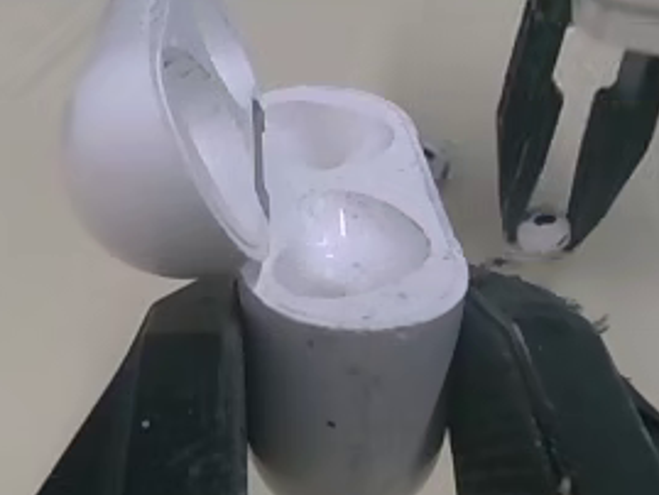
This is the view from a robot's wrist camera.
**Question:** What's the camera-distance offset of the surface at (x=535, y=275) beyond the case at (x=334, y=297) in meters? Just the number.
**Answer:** 0.215

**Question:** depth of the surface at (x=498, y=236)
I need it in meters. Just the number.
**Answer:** 0.316

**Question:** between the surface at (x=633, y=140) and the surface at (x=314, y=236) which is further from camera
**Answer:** surface at (x=633, y=140)

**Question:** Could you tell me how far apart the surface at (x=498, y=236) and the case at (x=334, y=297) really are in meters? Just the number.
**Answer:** 0.239

